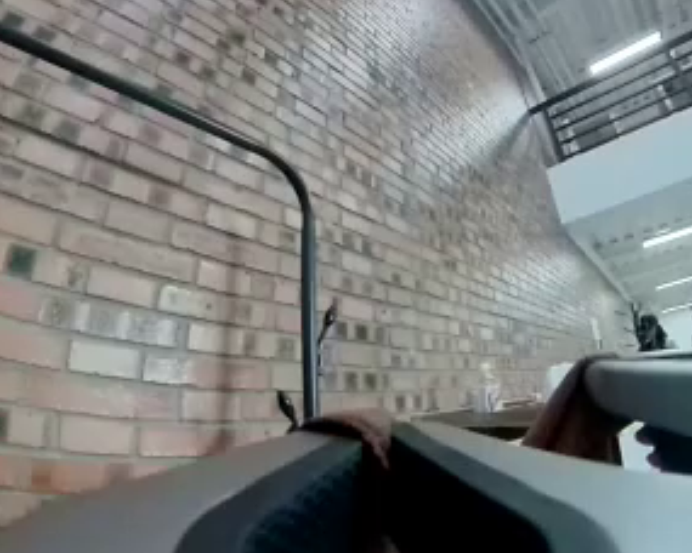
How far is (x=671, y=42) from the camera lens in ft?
7.857

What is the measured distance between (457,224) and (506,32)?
4377 millimetres

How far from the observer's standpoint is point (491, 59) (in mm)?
3052

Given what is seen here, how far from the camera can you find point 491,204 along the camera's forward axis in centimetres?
184.1

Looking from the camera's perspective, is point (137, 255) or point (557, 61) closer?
point (137, 255)

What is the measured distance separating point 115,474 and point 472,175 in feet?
5.918

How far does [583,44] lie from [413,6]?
4.316 m

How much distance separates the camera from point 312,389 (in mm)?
537

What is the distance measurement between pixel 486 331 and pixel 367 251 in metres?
0.721

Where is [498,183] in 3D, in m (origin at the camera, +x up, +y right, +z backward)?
(0.560, 0.927, -2.049)

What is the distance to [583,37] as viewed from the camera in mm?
4110

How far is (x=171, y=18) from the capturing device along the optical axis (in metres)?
0.733

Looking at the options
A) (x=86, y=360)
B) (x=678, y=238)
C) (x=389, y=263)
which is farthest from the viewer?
(x=678, y=238)

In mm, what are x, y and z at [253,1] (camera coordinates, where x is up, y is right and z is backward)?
(846, -305, -942)

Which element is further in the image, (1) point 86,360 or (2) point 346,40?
(2) point 346,40

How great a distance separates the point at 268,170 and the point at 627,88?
4.152m

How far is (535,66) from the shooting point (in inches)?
183.49

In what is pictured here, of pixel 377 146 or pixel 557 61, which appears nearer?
pixel 377 146

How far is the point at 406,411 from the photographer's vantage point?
3.283ft

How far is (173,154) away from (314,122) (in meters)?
0.460

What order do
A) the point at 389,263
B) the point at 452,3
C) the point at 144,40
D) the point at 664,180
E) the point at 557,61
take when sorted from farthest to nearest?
the point at 557,61 → the point at 452,3 → the point at 664,180 → the point at 389,263 → the point at 144,40

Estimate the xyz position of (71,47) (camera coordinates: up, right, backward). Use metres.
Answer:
(0.438, -0.561, -0.559)

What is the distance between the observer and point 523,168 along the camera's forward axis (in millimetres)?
2577
